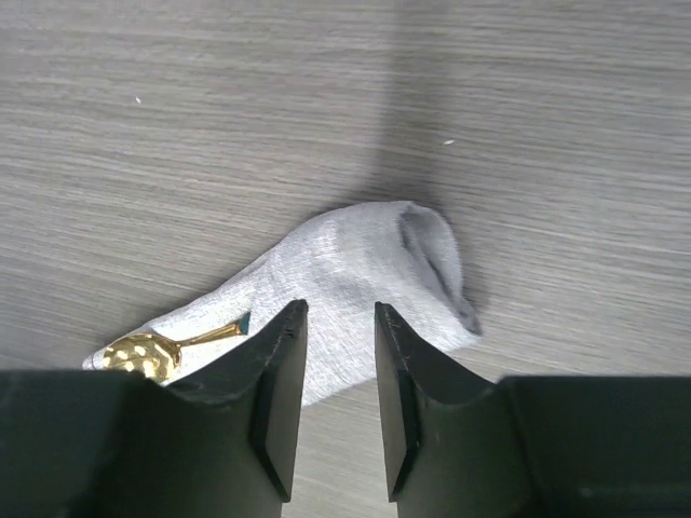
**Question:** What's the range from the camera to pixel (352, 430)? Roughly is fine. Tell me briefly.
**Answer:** 0.26 m.

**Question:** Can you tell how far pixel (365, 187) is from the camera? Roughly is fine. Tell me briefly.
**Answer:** It's 0.19 m away.

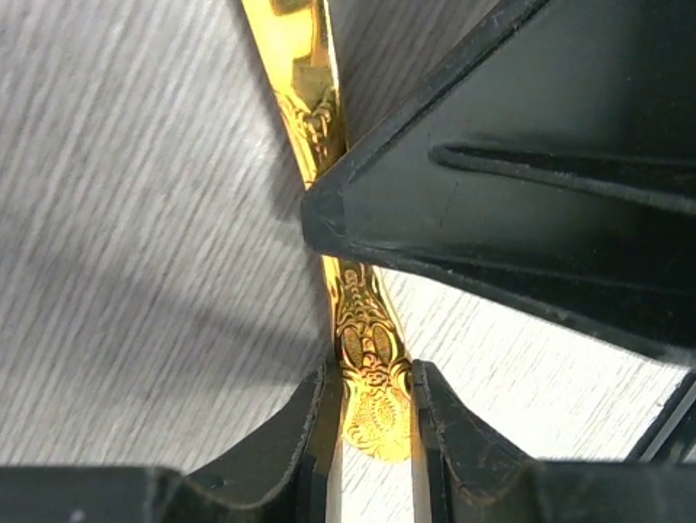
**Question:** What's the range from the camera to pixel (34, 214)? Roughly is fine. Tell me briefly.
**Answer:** 0.11 m.

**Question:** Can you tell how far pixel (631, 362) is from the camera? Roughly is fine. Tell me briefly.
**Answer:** It's 0.21 m away.

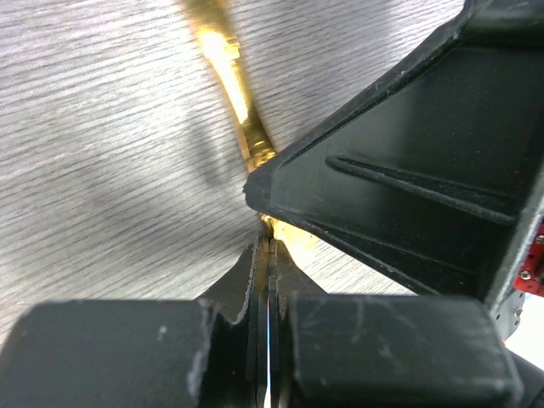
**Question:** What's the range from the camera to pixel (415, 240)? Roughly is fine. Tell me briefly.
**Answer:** 0.09 m.

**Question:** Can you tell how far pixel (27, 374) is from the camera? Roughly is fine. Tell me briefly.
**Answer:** It's 0.03 m away.

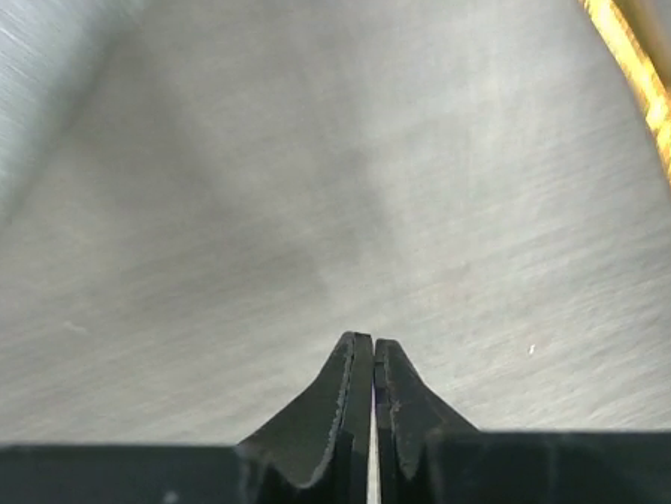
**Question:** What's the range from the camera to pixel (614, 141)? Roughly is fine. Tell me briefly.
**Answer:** 0.17 m.

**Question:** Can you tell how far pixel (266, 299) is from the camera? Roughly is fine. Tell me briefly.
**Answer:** It's 0.18 m away.

